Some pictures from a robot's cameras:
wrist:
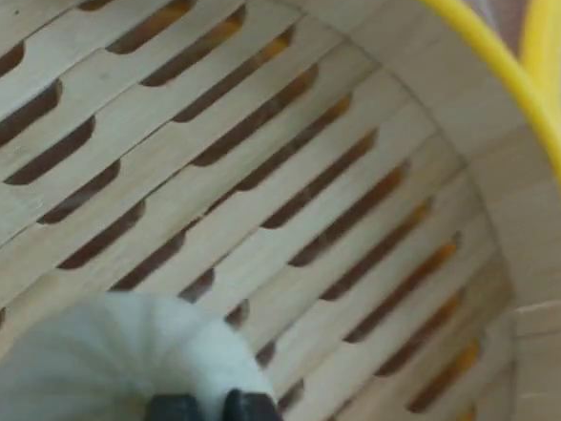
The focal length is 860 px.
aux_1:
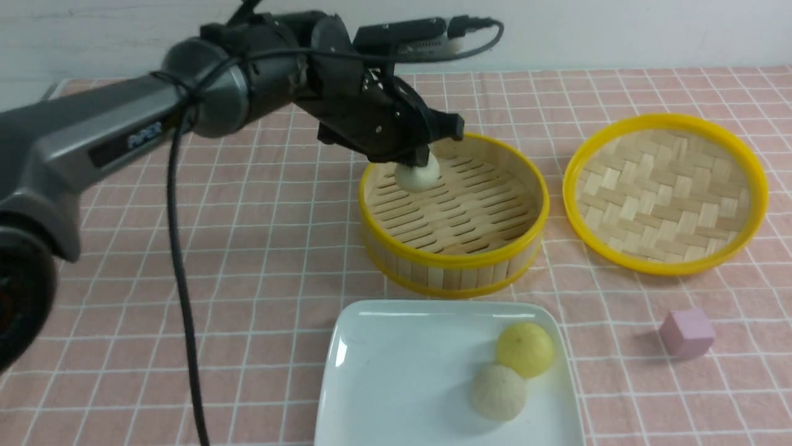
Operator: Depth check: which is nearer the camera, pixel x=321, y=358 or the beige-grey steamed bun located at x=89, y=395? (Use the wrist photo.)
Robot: the beige-grey steamed bun located at x=89, y=395
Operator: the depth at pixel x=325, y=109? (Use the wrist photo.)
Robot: 26.6 cm
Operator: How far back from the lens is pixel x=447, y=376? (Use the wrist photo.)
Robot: 26.2 cm
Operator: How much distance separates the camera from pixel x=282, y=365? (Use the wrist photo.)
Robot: 24.3 cm
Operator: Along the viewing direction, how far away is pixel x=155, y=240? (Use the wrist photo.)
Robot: 23.7 cm
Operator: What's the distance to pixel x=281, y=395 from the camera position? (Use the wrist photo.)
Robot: 24.2 cm
